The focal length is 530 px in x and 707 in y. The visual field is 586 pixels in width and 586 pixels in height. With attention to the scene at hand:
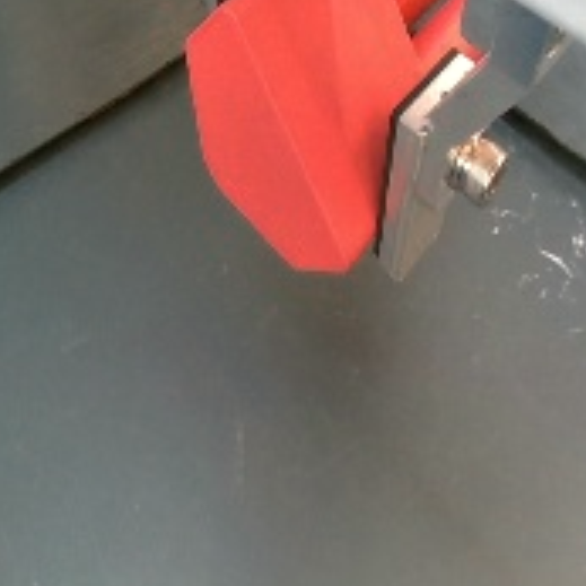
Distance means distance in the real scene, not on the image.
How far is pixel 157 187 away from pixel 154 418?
8.2cm

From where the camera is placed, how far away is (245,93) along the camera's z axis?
0.119m

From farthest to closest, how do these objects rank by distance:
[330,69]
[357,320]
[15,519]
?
[357,320] > [15,519] > [330,69]

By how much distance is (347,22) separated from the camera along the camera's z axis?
121mm

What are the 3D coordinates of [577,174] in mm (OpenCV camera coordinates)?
(131, -41, 240)

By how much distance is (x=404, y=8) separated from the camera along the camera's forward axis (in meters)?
0.152

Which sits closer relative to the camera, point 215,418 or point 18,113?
point 215,418

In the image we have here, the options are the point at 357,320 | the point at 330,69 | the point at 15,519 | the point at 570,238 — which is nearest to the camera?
the point at 330,69

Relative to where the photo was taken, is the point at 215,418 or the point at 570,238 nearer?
the point at 215,418

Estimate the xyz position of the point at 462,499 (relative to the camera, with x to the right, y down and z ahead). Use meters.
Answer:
(0.054, 0.050, 0.171)

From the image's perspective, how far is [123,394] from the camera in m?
0.183

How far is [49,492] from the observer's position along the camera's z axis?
16.7cm

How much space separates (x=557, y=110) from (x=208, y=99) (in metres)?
0.179

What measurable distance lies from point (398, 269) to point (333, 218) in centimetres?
2.0

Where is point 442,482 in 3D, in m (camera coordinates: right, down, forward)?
(0.048, 0.046, 0.173)

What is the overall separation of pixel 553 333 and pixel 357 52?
5.00 inches

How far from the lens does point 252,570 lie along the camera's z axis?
159 mm

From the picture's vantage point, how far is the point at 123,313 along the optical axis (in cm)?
19.8

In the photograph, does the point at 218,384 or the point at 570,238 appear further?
the point at 570,238

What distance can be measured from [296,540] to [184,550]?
0.034 metres

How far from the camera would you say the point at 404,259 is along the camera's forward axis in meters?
0.129

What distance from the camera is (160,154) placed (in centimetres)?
23.6

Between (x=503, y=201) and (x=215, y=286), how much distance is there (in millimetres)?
129
